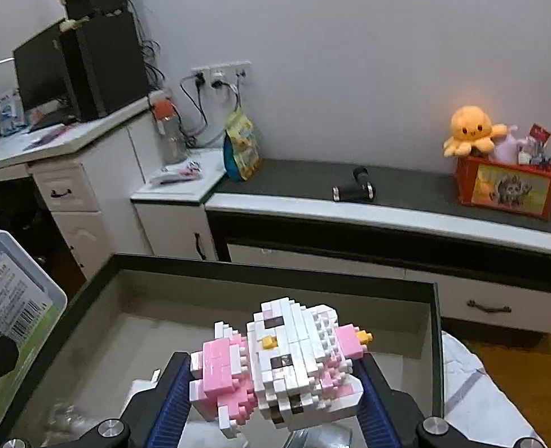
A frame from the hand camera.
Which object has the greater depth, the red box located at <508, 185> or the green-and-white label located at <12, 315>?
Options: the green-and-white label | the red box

the red box

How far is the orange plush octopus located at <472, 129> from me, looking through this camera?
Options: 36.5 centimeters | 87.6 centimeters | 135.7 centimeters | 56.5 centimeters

87.6 centimeters

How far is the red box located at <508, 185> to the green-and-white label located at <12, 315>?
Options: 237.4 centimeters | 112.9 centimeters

112.9 centimeters

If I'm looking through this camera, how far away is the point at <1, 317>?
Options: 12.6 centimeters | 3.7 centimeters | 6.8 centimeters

12.6 centimeters

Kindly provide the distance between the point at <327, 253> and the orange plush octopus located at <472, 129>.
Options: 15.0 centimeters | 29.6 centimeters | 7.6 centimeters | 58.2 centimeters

58.2 centimeters

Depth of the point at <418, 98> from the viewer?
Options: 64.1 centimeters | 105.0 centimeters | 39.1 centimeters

105.0 centimeters

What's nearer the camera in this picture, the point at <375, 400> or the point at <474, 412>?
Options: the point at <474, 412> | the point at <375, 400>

the point at <375, 400>

